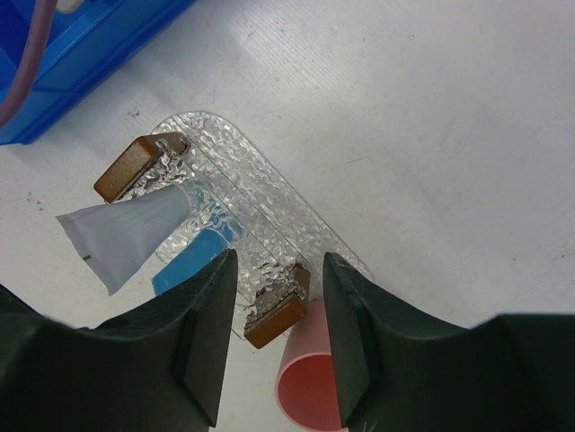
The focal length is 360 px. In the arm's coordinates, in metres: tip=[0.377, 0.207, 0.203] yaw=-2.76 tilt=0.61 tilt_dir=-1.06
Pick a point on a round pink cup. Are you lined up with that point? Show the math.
Round pink cup: pixel (306, 395)
Where the gripper would land if it went straight down: (299, 179)
Offset right in the image ≈ 0.014 m
Offset up in the image ≈ -0.176 m
Image right, in the arm's axes = (cos(yaw), sin(yaw)) = (cos(-2.76), sin(-2.76)) = (-0.928, -0.372)
Image up, in the arm's axes = (-sin(yaw), cos(yaw)) = (0.372, -0.928)
Move = offset right × image right + offset up × image up = 0.014 × (-0.928, -0.372) + (-0.176) × (0.372, -0.928) = (-0.078, 0.158) m
Goal = tip + move = (0.377, 0.207) + (-0.078, 0.158) = (0.299, 0.365) m
Distance to move = √((-0.078)² + 0.158²) = 0.176 m
Lined up (within 0.02 m)? 0.176 ≥ 0.02, so no
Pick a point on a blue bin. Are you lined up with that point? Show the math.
Blue bin: pixel (92, 40)
Where the gripper would land if it went straight down: (299, 179)
Offset right in the image ≈ -0.147 m
Offset up in the image ≈ 0.111 m
Image right, in the arm's axes = (cos(yaw), sin(yaw)) = (cos(-2.76), sin(-2.76)) = (-0.928, -0.372)
Image up, in the arm's axes = (-sin(yaw), cos(yaw)) = (0.372, -0.928)
Move = offset right × image right + offset up × image up = -0.147 × (-0.928, -0.372) + 0.111 × (0.372, -0.928) = (0.178, -0.048) m
Goal = tip + move = (0.377, 0.207) + (0.178, -0.048) = (0.555, 0.159) m
Distance to move = √(0.178² + (-0.048)²) = 0.184 m
Lined up (within 0.02 m)? 0.184 ≥ 0.02, so no
